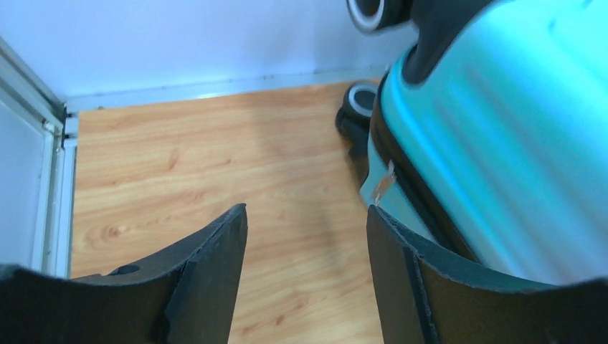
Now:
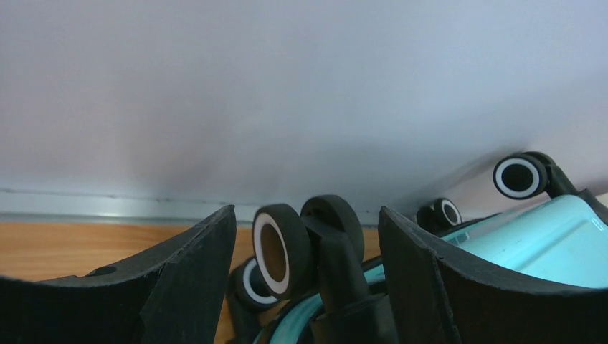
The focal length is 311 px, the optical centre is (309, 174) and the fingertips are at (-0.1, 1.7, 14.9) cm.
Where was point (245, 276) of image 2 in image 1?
[350, 97]
